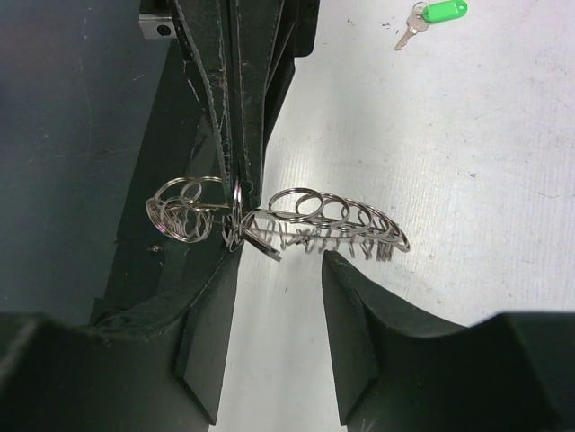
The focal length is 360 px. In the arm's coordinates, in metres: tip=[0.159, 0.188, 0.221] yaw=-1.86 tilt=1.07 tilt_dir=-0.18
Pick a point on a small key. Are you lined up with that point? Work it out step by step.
Small key: pixel (416, 22)
Spot straight below the gripper: (321, 274)
Error right in the picture: about 0.113 m
Error up in the picture: about 0.281 m
Picture right, in the arm's axes = (cos(yaw), sin(yaw)) = (cos(-1.86), sin(-1.86)) = (-0.285, -0.958)
Picture up, in the arm's axes = (-sin(yaw), cos(yaw)) = (0.958, -0.285)
Move = error right * picture right + error up * picture up = 0.113 * (-0.285, -0.958) + 0.281 * (0.958, -0.285) = (0.237, -0.188) m
New position = tip + move = (0.159, 0.188) + (0.237, -0.188) = (0.396, 0.000) m
Distance to move = sqrt(0.237^2 + (-0.188)^2) = 0.303 m
Lined up (within 0.02 m)? 0.303 >= 0.02, so no
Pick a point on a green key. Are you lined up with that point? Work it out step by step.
Green key: pixel (444, 13)
Spot straight below the gripper: (321, 274)
Error right in the picture: about 0.142 m
Error up in the picture: about 0.285 m
Picture right, in the arm's axes = (cos(yaw), sin(yaw)) = (cos(-1.86), sin(-1.86)) = (-0.285, -0.958)
Picture up, in the arm's axes = (-sin(yaw), cos(yaw)) = (0.958, -0.285)
Move = error right * picture right + error up * picture up = 0.142 * (-0.285, -0.958) + 0.285 * (0.958, -0.285) = (0.233, -0.217) m
New position = tip + move = (0.159, 0.188) + (0.233, -0.217) = (0.392, -0.029) m
Distance to move = sqrt(0.233^2 + (-0.217)^2) = 0.318 m
Lined up (within 0.02 m)? 0.318 >= 0.02, so no
